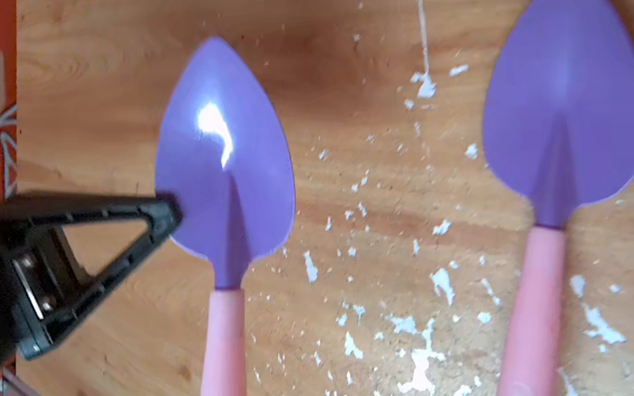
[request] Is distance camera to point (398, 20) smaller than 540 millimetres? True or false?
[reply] True.
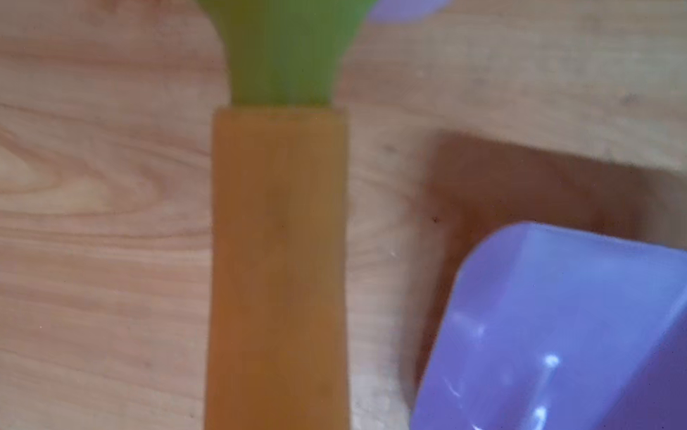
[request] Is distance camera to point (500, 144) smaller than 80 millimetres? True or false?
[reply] False.
